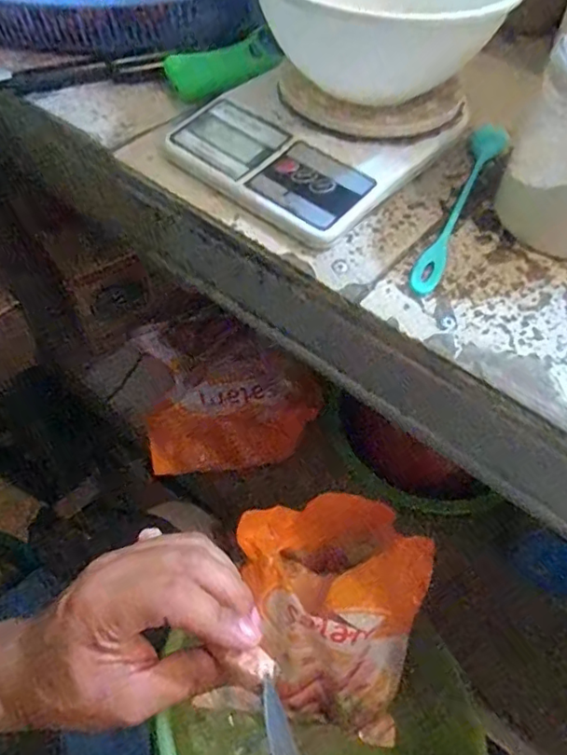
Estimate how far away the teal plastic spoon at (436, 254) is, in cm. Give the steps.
Opposite edges: (497, 126), (413, 292)
Physical span across the view ≈ 12.5 cm
Span in pixels = √((497 - 413)² + (292 - 126)²) = 186 px
Focal length ≈ 570 px
Distance from the camera = focal length · physical span / span in pixels = 570 · 12.5 / 186 = 38.3 cm
